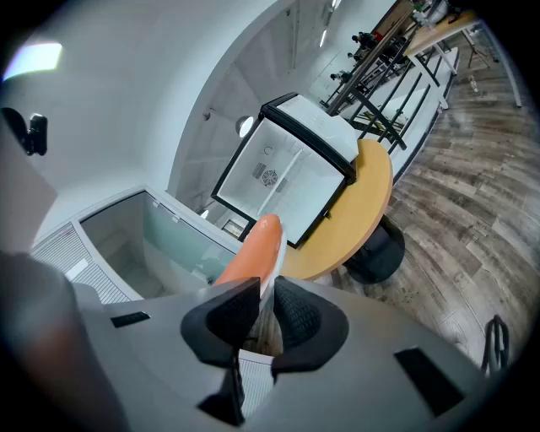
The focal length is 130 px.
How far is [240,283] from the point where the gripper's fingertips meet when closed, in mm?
21

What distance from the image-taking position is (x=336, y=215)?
499 millimetres

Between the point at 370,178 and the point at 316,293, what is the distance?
52.7 centimetres

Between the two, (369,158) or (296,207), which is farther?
(296,207)

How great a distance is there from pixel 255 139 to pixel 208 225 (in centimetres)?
122.0

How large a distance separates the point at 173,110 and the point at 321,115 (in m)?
1.533

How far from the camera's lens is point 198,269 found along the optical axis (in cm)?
164.0

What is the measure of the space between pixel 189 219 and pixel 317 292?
5.245ft

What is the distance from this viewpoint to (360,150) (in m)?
0.542

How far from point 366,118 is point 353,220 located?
505.9cm

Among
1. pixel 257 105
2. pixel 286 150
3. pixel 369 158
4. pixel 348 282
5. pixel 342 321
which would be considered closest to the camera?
pixel 342 321

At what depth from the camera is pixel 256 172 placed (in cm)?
70.1

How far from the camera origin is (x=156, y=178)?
1.282 m

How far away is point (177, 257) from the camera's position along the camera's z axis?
1594mm

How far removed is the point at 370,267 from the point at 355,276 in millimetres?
152

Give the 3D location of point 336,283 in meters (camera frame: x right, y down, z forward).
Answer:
(0.640, 0.665, 1.047)

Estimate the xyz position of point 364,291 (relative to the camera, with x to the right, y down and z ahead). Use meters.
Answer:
(0.739, 0.596, 0.757)

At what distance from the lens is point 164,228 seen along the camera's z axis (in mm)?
1418

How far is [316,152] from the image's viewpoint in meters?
0.479

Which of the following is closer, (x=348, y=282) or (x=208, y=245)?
(x=348, y=282)

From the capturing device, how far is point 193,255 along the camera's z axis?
154.4 cm

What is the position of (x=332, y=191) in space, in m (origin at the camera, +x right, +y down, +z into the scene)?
(0.283, -0.099, 0.527)

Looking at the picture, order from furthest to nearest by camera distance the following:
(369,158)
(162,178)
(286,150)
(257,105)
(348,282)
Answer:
1. (257,105)
2. (162,178)
3. (348,282)
4. (286,150)
5. (369,158)

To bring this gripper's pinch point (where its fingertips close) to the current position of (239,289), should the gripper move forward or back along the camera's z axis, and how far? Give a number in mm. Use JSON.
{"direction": "back", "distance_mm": 26}

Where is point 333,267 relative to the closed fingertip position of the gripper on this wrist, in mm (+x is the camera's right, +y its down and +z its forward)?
(220, 124, 270)

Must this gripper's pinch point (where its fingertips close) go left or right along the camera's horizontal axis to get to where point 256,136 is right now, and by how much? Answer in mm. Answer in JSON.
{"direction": "left", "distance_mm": 44}

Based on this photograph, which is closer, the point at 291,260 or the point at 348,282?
the point at 291,260
